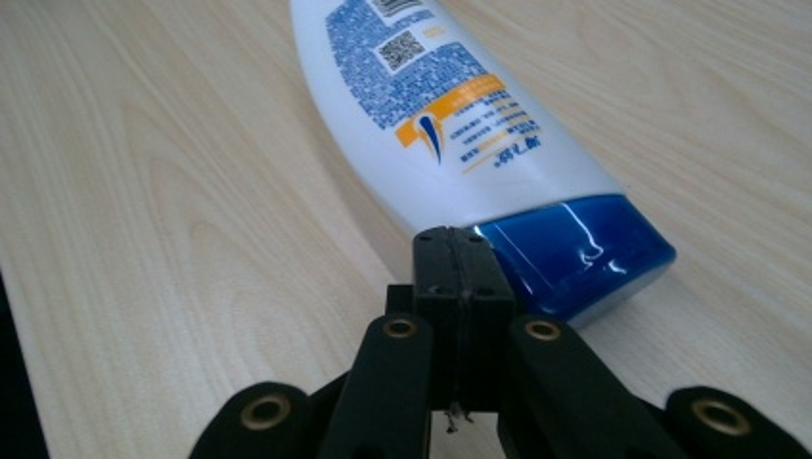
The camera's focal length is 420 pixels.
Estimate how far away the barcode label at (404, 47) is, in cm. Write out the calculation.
Real span ~ 1.2 cm
Endpoints: (386, 60), (416, 40)
Span in the image = sqrt((416 - 386)**2 + (60 - 40)**2) = 36 px
Distance from the camera = focal length * real span / span in the image = 420 * 1.2 / 36 = 14.0 cm
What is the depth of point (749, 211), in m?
0.131
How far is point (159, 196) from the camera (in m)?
0.166
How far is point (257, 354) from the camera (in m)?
0.130
